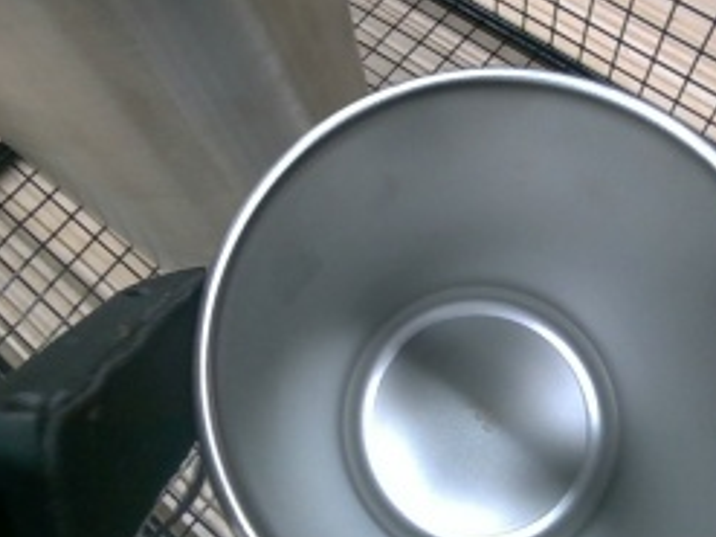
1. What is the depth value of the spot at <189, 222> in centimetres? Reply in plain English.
About 15.2cm from the camera.
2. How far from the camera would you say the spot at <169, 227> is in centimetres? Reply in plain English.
Close to 15.6cm.
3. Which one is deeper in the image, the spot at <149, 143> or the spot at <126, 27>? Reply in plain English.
My answer is the spot at <149, 143>.
